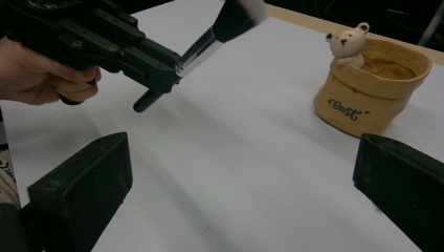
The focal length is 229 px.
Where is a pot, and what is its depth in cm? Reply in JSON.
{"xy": [366, 88], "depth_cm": 20.1}
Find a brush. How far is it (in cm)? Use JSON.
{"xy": [218, 31], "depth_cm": 13.6}
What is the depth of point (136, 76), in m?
0.170
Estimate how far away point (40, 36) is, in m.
0.157
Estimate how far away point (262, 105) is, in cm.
29.2
